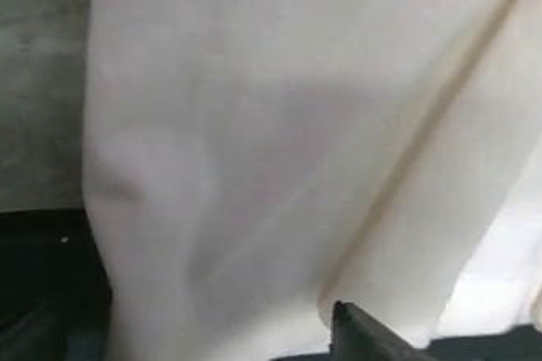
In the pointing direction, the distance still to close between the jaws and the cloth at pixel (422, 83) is 42 mm.
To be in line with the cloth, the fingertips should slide 52 mm right.
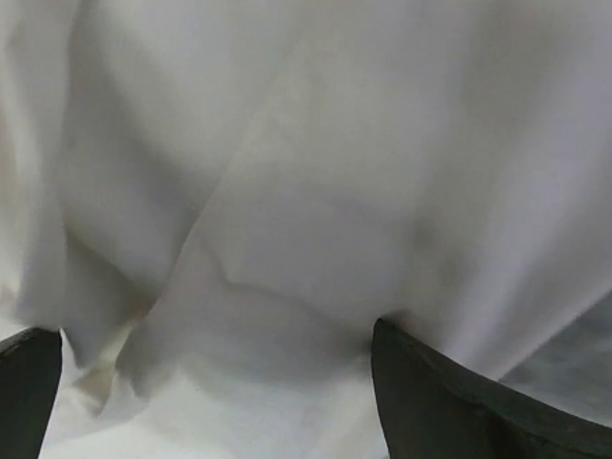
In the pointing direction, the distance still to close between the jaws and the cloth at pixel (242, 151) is 22 mm.
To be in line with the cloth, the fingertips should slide 7 mm right.
